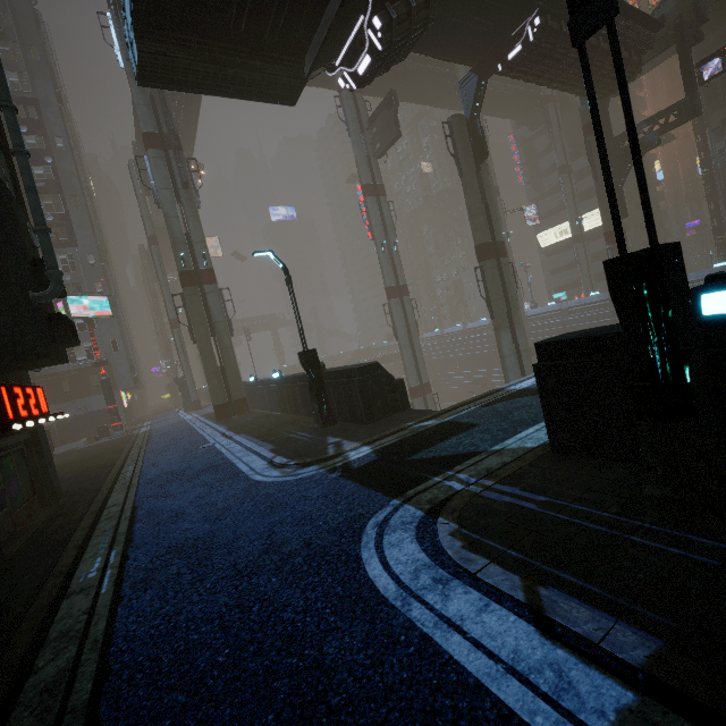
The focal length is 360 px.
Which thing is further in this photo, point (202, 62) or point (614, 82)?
point (614, 82)

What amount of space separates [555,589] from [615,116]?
70905mm

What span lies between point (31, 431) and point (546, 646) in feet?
45.6

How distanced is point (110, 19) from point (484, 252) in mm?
27801

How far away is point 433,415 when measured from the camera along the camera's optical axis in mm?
11398

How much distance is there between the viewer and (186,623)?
4.25 meters

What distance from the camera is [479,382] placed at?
198 ft

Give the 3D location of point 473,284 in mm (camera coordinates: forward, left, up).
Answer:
(76938, -23442, 16710)

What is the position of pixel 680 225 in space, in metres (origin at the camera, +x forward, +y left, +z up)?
(67.88, -59.28, 25.77)

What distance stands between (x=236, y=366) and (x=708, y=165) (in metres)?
56.9

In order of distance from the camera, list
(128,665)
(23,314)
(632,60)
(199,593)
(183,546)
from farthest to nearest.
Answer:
(632,60)
(23,314)
(183,546)
(199,593)
(128,665)

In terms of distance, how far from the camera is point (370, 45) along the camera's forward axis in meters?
14.3

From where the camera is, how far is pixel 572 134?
53750 mm

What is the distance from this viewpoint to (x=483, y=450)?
7.43m

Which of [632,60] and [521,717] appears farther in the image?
[632,60]

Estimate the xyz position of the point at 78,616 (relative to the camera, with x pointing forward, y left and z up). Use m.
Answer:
(4.93, 3.86, -3.44)

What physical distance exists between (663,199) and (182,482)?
77581mm

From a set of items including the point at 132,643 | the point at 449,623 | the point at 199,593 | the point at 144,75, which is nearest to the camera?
the point at 449,623

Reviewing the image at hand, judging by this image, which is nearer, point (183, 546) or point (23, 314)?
point (183, 546)

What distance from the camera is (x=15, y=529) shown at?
884 cm

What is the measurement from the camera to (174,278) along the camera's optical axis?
75.2 meters

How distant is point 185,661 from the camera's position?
12.0 feet

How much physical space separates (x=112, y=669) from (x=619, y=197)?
39.3 metres
